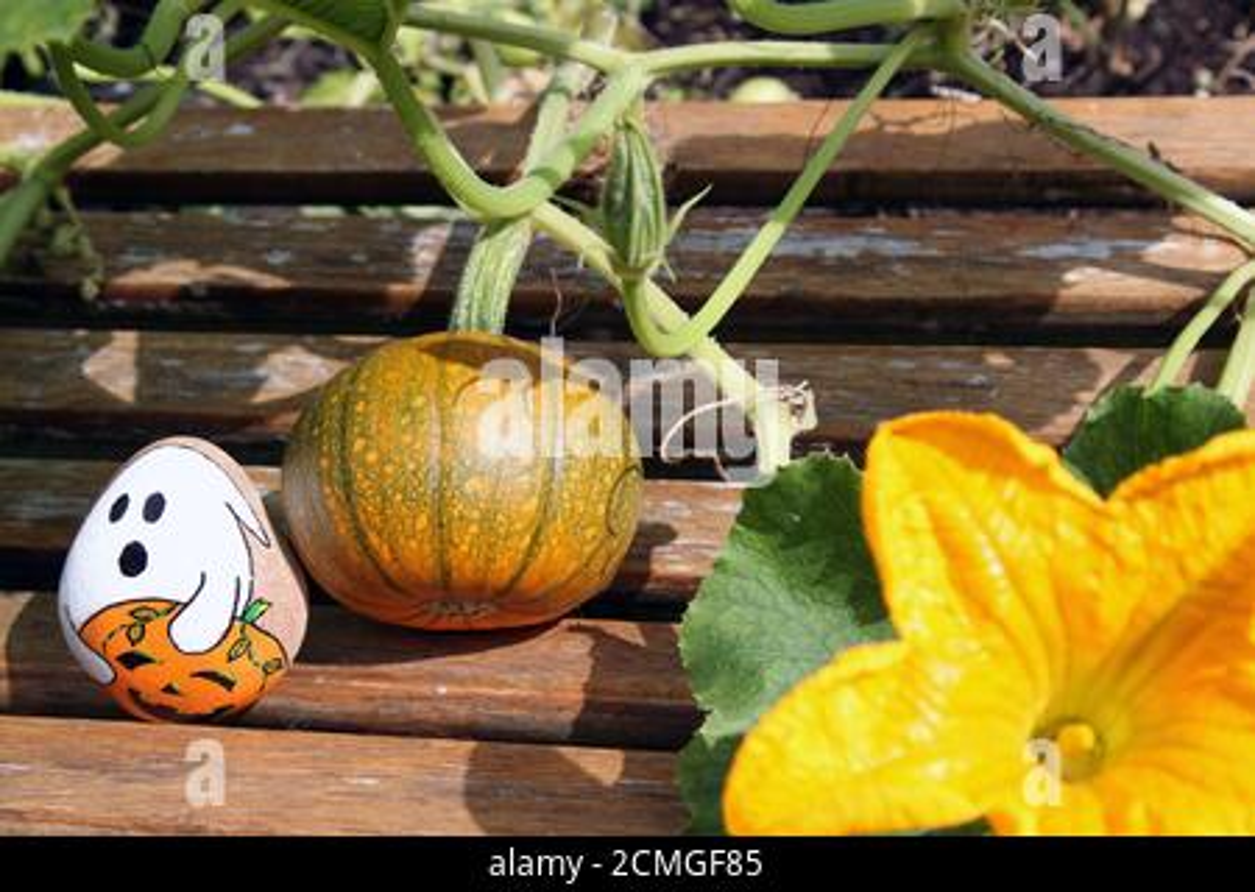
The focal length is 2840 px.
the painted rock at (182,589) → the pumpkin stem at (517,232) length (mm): 134
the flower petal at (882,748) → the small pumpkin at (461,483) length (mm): 185
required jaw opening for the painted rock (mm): 64
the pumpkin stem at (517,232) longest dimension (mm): 95
